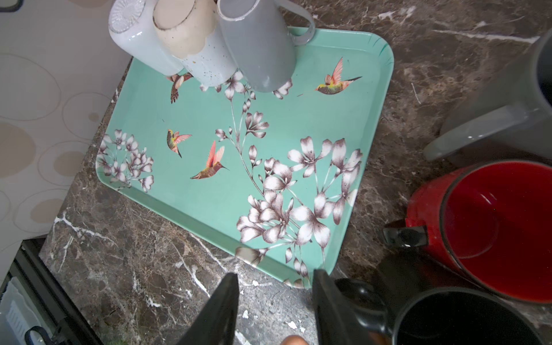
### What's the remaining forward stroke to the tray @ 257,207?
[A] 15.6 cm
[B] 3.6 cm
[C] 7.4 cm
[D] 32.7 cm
[A] 15.6 cm

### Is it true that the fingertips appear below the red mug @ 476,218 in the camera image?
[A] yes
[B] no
[A] yes

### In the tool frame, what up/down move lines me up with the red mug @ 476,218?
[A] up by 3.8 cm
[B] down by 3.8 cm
[B] down by 3.8 cm

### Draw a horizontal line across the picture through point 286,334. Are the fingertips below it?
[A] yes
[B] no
[B] no

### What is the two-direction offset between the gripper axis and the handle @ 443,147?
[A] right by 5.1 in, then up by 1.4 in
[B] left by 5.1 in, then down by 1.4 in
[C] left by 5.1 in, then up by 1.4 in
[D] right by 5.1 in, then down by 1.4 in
[A] right by 5.1 in, then up by 1.4 in

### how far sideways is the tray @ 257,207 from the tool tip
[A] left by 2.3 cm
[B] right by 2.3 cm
[A] left by 2.3 cm

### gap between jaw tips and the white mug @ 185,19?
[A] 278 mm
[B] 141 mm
[A] 278 mm

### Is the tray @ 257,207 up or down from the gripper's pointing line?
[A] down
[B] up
[A] down

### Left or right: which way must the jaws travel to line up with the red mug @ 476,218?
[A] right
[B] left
[A] right

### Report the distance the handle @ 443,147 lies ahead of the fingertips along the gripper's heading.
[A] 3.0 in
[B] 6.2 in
[A] 3.0 in

